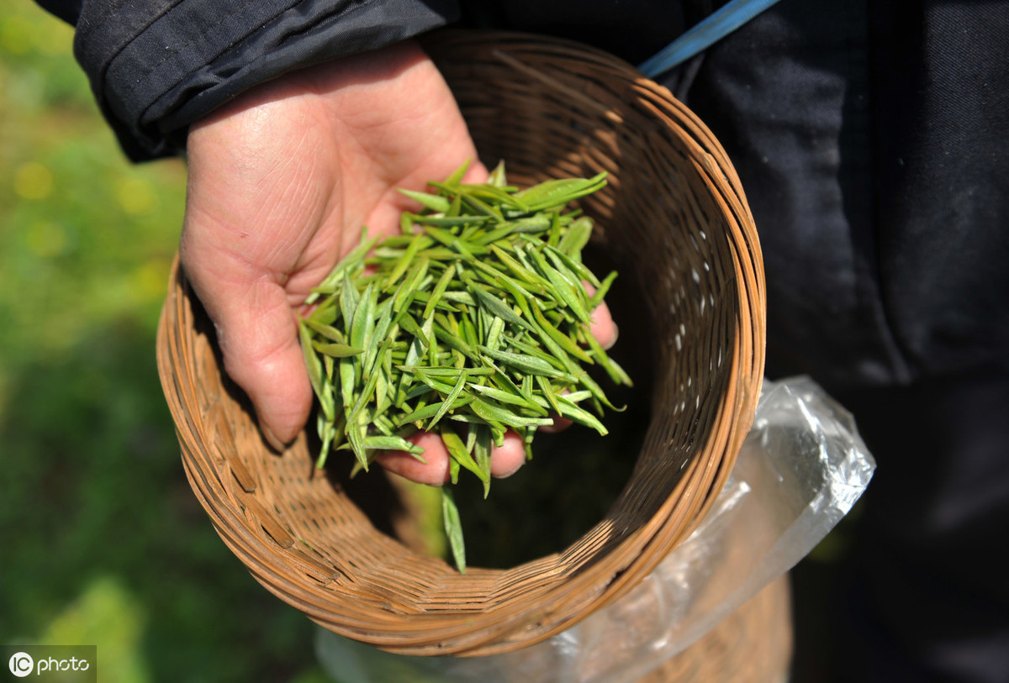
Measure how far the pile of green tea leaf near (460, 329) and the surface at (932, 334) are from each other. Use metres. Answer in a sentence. The actual distance between the pile of green tea leaf near (460, 329) and the surface at (932, 334) is close to 0.161 m.
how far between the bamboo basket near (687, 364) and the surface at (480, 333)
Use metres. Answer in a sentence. Measured point to point, the bamboo basket near (687, 364) and the surface at (480, 333) are 0.072 m apart.
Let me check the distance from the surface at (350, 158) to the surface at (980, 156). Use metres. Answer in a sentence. The direct distance between the surface at (350, 158) and the surface at (980, 156) works out to 0.211 m.
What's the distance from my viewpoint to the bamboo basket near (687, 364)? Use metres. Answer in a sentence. The estimated depth of the bamboo basket near (687, 364) from the camera is 0.295 m.
